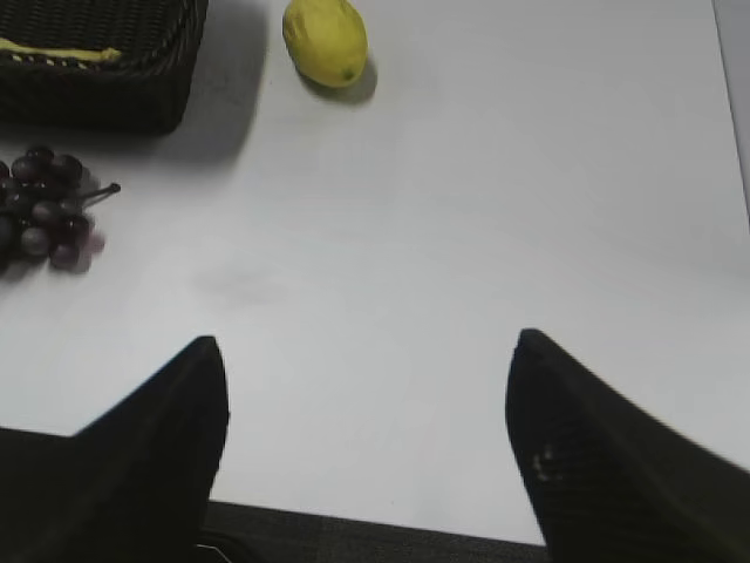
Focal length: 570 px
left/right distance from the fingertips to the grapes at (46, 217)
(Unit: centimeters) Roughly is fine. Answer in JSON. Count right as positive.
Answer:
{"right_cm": -20}
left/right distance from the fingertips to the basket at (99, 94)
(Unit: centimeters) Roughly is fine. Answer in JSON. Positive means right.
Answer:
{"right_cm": -16}
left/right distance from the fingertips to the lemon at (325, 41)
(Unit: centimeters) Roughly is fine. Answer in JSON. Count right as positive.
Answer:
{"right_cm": -3}
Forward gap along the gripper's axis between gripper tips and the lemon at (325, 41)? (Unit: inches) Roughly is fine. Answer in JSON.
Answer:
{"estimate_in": 14}
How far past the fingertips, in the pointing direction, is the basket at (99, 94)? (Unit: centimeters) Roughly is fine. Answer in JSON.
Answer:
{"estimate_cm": 28}
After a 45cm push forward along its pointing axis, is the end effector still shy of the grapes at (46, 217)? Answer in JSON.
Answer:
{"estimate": false}
